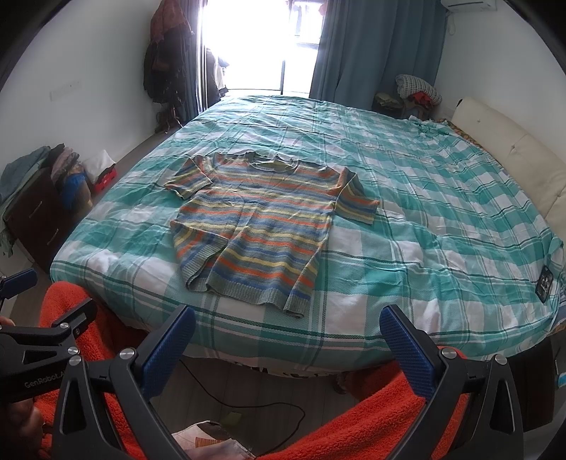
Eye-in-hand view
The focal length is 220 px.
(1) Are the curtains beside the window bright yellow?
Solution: No, they are dark blue-grey.
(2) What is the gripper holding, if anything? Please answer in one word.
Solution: Nothing
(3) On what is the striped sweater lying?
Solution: The striped sweater is lying on a bed with a checked cover.
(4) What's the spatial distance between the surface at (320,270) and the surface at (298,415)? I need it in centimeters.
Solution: ~56.8 cm
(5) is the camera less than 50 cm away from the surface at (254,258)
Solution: yes
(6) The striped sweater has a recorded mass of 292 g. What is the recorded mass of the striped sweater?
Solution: The recorded mass of the striped sweater is 292 g.
